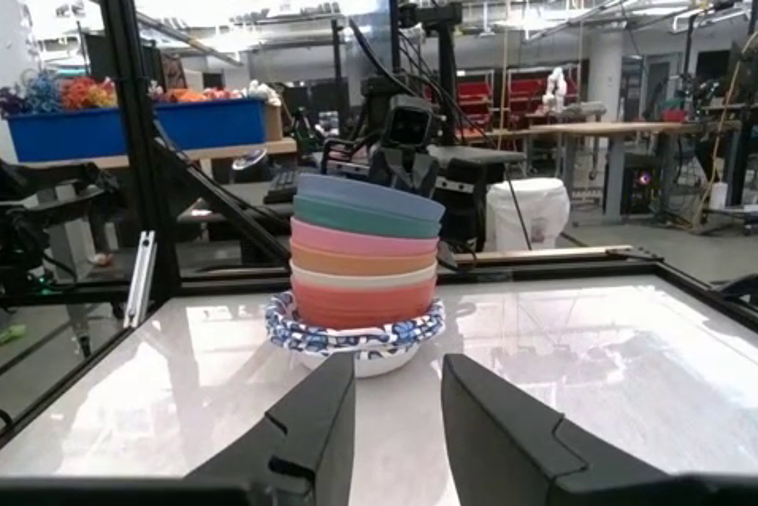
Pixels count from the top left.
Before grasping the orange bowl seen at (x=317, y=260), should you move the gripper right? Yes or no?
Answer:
No
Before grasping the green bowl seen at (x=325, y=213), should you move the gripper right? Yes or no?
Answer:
No
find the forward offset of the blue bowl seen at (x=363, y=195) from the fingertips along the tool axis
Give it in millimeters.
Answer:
It's 384 millimeters.
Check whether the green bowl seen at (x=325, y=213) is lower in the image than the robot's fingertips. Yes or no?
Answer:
No.
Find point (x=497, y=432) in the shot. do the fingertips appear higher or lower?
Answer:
The fingertips are higher in the shot.
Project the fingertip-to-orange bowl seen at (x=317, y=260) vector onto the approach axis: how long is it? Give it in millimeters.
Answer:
Roughly 382 millimeters ahead of the tips.
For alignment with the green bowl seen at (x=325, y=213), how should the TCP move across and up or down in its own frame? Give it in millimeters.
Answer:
The alignment correction needed for the green bowl seen at (x=325, y=213) in the end effector's frame is 31 millimeters left and 47 millimeters down.
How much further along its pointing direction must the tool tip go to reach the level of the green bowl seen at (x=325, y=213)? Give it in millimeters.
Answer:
The green bowl seen at (x=325, y=213): 383 millimeters.
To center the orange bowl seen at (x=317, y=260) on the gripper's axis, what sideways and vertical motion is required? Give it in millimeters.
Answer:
The gripper should go 39 millimeters left and 94 millimeters down.
